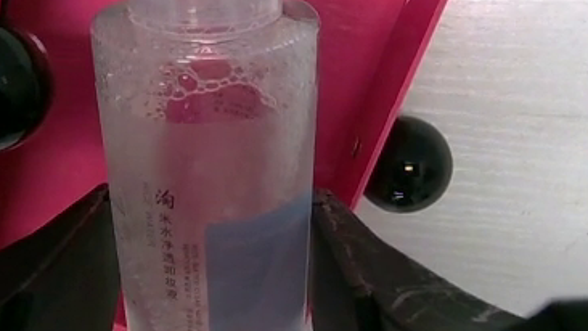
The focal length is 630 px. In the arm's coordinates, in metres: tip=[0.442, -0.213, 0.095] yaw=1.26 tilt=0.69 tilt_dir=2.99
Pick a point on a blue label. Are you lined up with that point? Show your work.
Blue label: at (257, 256)
Where the gripper would land if it went straight down: (214, 200)
Offset right in the image ≈ 0.014 m
Offset up in the image ≈ -0.002 m
Image right, in the arm's axes = (cos(yaw), sin(yaw)) = (cos(1.26), sin(1.26)) = (0.306, 0.952)
Image up, in the arm's axes = (-sin(yaw), cos(yaw)) = (-0.952, 0.306)
Move = offset right × image right + offset up × image up = 0.014 × (0.306, 0.952) + (-0.002) × (-0.952, 0.306) = (0.006, 0.013) m
Target = tip + move = (0.442, -0.213) + (0.006, 0.013) = (0.448, -0.200) m
Length of the move = √(0.006² + 0.013²) = 0.014 m
Lined up (within 0.02 m)? 0.014 < 0.02, so yes
